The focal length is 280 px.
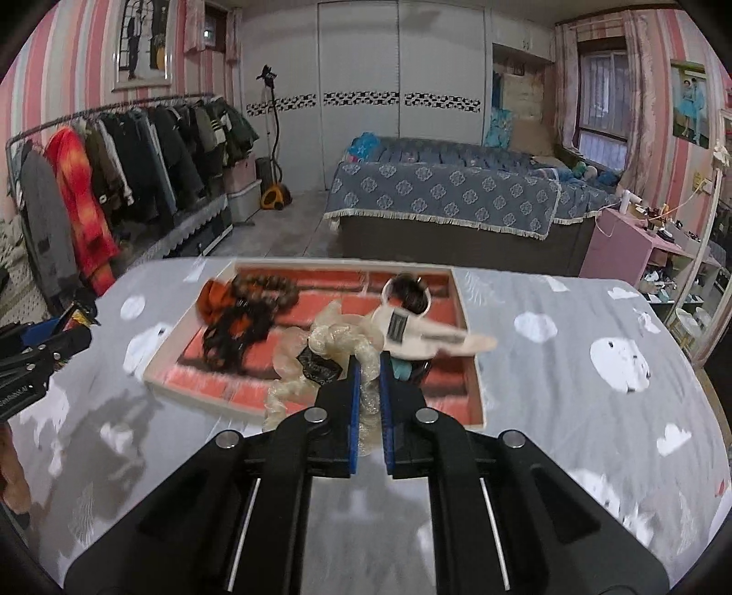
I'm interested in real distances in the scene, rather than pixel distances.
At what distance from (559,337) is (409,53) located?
3.474 metres

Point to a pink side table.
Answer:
(641, 247)

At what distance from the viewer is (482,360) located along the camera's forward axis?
0.282m

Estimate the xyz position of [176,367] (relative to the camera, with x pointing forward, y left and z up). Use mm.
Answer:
(273, 224, -91)

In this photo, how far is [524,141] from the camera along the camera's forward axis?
2.769 m

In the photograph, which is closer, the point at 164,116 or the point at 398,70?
the point at 164,116

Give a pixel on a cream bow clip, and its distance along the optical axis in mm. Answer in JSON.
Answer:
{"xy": [412, 337], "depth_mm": 265}

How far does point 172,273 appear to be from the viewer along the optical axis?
1.459 ft

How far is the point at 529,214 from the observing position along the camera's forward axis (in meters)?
1.396

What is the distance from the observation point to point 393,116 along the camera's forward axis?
2.859 m

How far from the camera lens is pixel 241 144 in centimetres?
207.7

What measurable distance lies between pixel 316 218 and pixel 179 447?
2.692m

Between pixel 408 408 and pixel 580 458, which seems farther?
pixel 580 458

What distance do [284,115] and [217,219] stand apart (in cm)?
167.5

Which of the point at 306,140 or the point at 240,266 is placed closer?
the point at 240,266

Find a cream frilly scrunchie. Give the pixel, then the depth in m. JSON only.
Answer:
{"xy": [320, 357], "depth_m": 0.130}

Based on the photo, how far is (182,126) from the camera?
4.384 feet

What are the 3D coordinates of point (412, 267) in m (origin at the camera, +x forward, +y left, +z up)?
(0.386, -0.065, 0.033)

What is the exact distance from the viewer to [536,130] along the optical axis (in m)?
2.656

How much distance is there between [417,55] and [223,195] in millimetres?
2638

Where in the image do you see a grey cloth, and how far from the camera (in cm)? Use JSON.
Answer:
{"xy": [572, 389], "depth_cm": 22.8}

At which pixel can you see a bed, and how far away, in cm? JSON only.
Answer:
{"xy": [449, 197], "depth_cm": 140.0}

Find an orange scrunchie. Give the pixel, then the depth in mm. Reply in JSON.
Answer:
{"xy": [213, 295], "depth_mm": 311}
